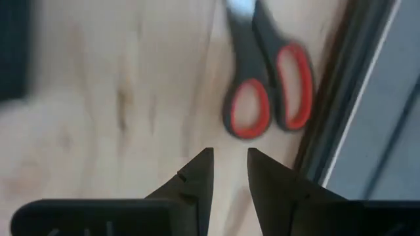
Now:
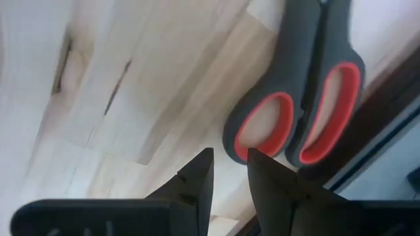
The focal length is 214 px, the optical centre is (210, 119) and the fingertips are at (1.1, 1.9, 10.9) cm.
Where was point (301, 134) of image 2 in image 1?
[280, 105]
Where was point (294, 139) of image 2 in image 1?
[277, 109]
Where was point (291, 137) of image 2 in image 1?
[274, 109]
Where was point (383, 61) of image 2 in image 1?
[321, 35]
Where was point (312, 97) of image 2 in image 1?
[274, 76]
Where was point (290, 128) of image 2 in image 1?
[268, 104]
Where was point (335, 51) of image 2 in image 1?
[273, 41]
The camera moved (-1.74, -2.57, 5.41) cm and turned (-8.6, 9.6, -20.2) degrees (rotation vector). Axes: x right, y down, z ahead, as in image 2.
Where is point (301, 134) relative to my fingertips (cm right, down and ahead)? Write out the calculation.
In image 1: (280, 105)
Lens distortion: small
Without the rotation = (280, 105) rotated by (8.6, -9.6, 20.2) degrees = (249, 92)
Parallax in x = 249 − 301 = -52 px
Pixels from centre = 249 − 210 = 39 px
Depth = (focal length × move right − pixels from centre × move ahead) ÷ parallax = (214 × (-1.74) − 39 × 5.41) ÷ (-52) = (-372.36 − 210.99) ÷ (-52) = -583.35 ÷ (-52) = 11.2 cm
Right of the camera = (x − centre x) × depth ÷ focal length = (301 − 210) × 11.2 ÷ 214 = 4.8 cm
Down from the camera = (y − centre y) × depth ÷ focal length = (134 − 119) × 11.2 ÷ 214 = 0.8 cm
From the fingertips = (right, down, depth) − fingertips = (4.8, 0.8, 11.2) − (1.1, 1.9, 10.9) = (3.7, -1.1, 0.3) cm
Between the fingers? maybe
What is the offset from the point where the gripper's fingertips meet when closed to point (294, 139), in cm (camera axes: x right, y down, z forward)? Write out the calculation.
In image 1: (277, 109)
Lens distortion: small
Without the rotation = (277, 109) rotated by (8.6, -9.6, 20.2) degrees = (245, 95)
Parallax in x = 245 − 294 = -49 px
Pixels from centre = 245 − 210 = 35 px
Depth = (focal length × move right − pixels from centre × move ahead) ÷ parallax = (214 × (-1.74) − 35 × 5.41) ÷ (-49) = (-372.36 − 189.35) ÷ (-49) = -561.71 ÷ (-49) = 11.5 cm
Right of the camera = (x − centre x) × depth ÷ focal length = (294 − 210) × 11.5 ÷ 214 = 4.5 cm
Down from the camera = (y − centre y) × depth ÷ focal length = (139 − 119) × 11.5 ÷ 214 = 1.1 cm
From the fingertips = (right, down, depth) − fingertips = (4.5, 1.1, 11.5) − (1.1, 1.9, 10.9) = (3.4, -0.8, 0.6) cm
Between the fingers? maybe
